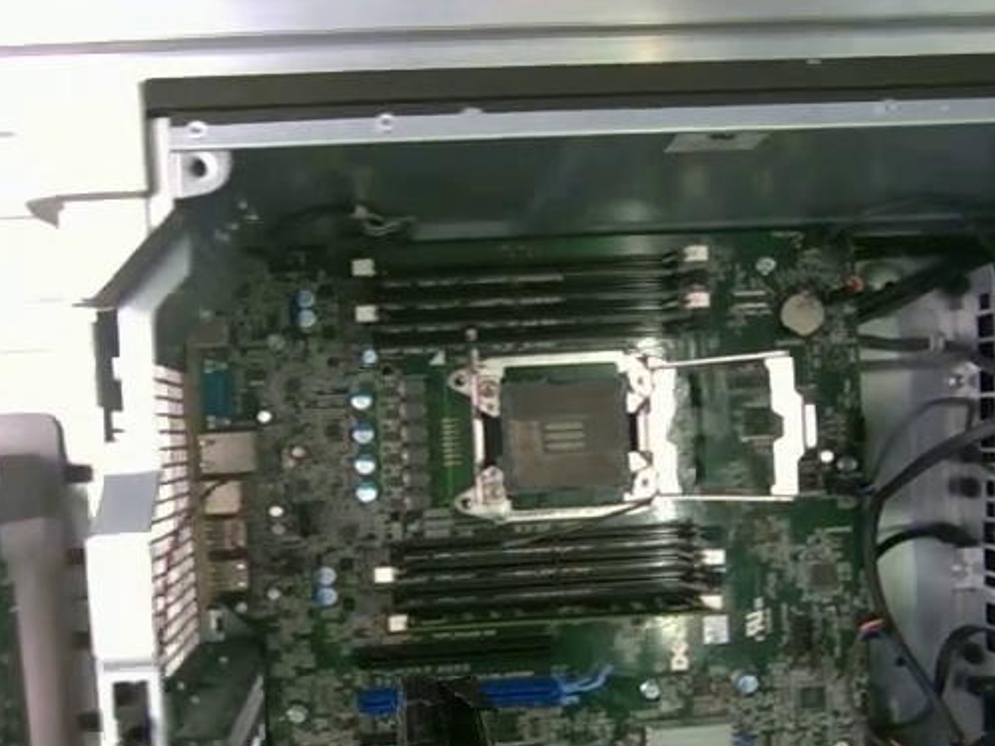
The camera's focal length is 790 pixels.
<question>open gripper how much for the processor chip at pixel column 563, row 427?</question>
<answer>I'd say 2.3 in.</answer>
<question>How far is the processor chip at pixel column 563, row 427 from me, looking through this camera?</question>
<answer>It's roughly 14.1 in from the lens.</answer>
